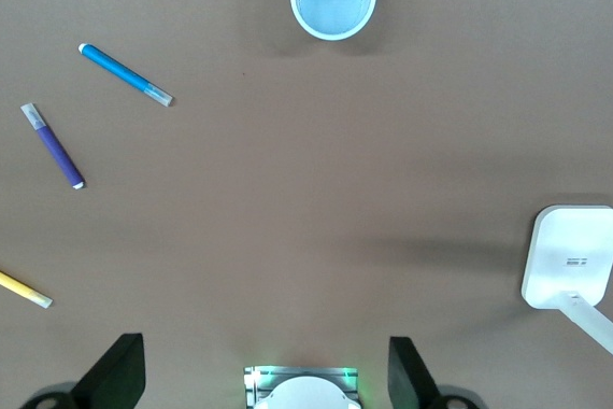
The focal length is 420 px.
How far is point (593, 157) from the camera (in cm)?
58.0
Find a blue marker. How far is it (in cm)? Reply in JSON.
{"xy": [86, 48], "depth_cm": 53.8}
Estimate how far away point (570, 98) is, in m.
0.554
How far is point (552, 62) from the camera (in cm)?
53.9
